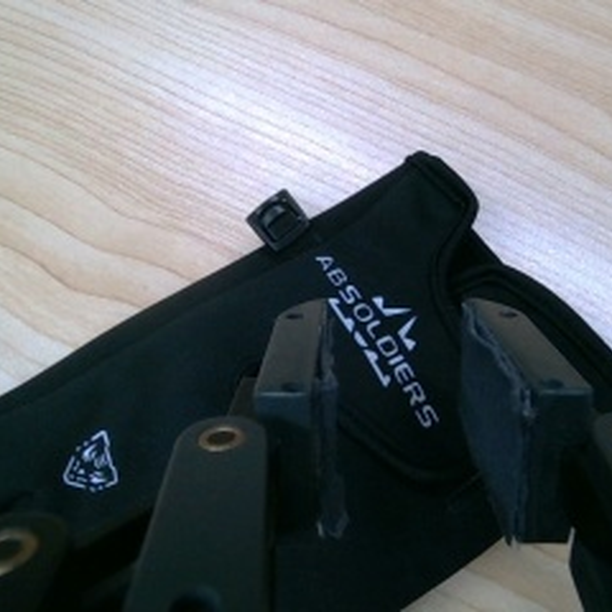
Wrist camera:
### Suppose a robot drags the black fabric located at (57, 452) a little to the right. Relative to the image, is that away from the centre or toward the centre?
toward the centre

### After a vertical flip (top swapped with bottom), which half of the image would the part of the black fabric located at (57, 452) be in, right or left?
left

